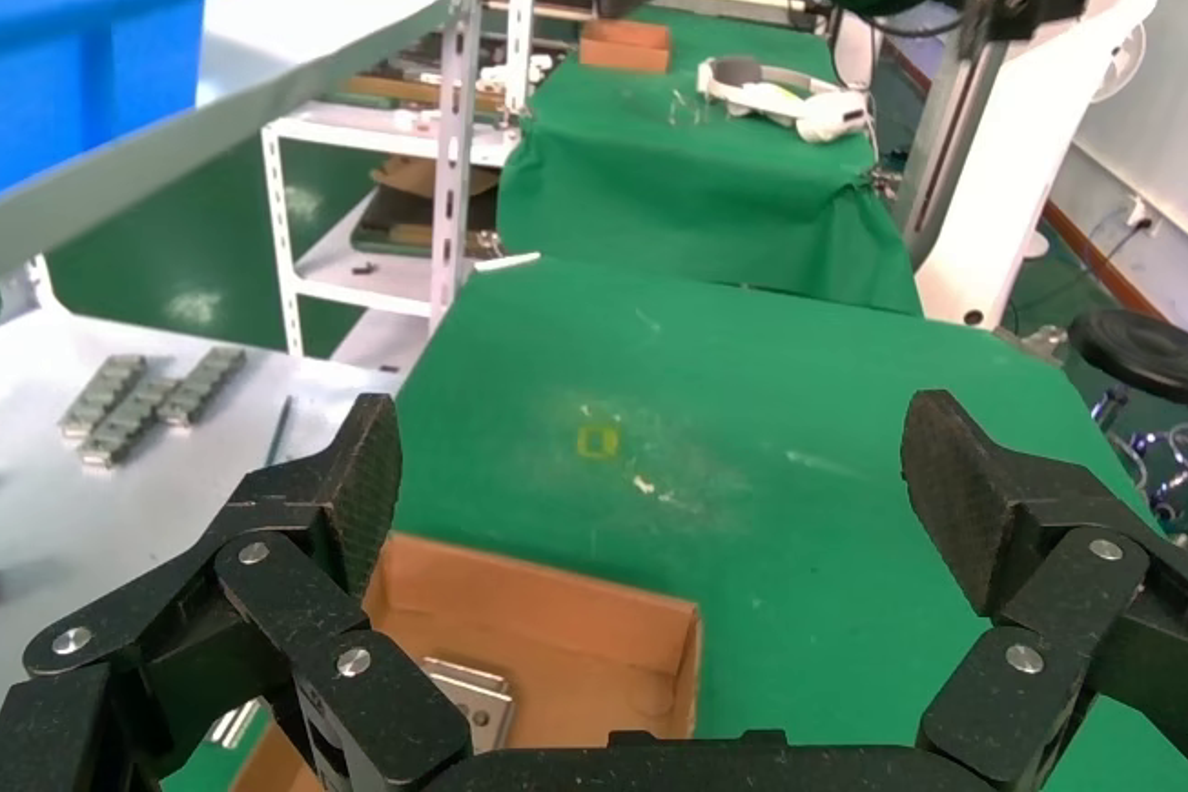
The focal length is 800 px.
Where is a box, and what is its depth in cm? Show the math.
Location: (622, 44)
Edges: (580, 41), (669, 49)
Apparent size = √((669 - 580)² + (49 - 41)²) = 89 px
Actual size ≈ 17.5 cm
Distance from the camera = focal length × actual size / apparent size = 800 × 17.5 / 89 = 157.3 cm
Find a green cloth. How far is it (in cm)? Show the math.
Location: (718, 201)
Edges: (524, 120), (866, 174)
Apparent size = √((866 - 524)² + (174 - 120)²) = 346 px
Actual size ≈ 54.1 cm
Distance from the camera = focal length × actual size / apparent size = 800 × 54.1 / 346 = 125.1 cm
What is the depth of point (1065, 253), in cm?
315.6
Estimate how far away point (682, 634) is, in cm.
42.5
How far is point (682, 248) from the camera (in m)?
1.31
